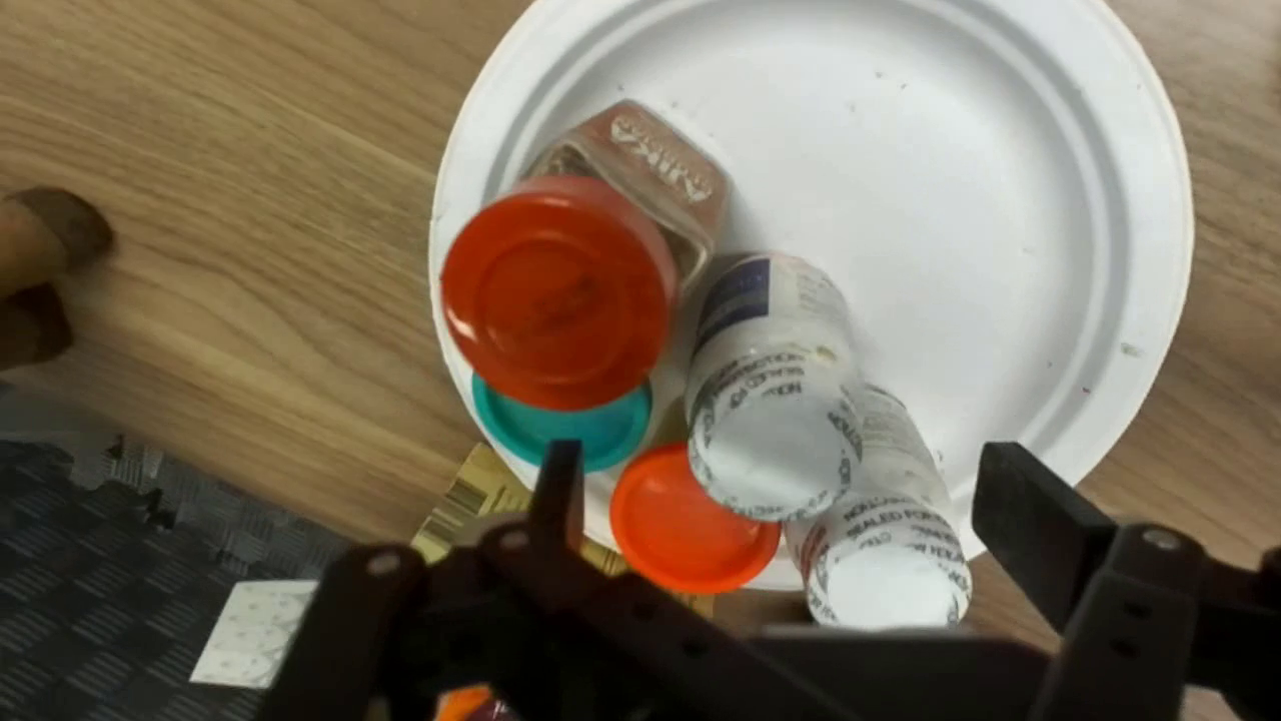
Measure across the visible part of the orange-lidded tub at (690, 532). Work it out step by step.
Real span ~ 5.0 cm
Opposite edges: (622, 475), (748, 582)
Span in pixels = sqrt((748 - 622)**2 + (582 - 475)**2) = 165 px
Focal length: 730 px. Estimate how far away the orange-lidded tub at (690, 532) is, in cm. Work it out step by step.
Distance = focal length * real span / span in pixels = 730 * 5.0 / 165 = 22.1 cm
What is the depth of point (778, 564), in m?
0.264
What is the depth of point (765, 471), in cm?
17.0
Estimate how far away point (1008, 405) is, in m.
0.237
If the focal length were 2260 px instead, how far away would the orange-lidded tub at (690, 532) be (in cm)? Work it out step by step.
Distance = focal length * real span / span in pixels = 2260 * 5.0 / 165 = 68.5 cm
